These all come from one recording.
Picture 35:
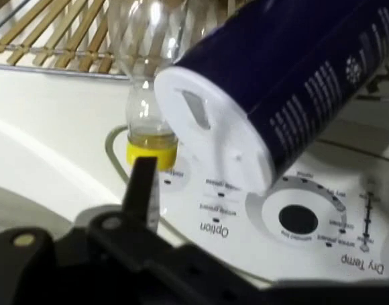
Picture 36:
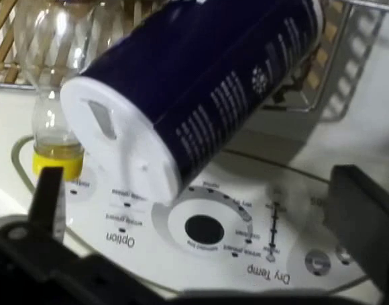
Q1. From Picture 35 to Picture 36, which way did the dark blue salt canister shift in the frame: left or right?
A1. left

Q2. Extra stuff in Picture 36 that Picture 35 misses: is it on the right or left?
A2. right

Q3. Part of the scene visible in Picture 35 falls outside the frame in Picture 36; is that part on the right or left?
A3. left

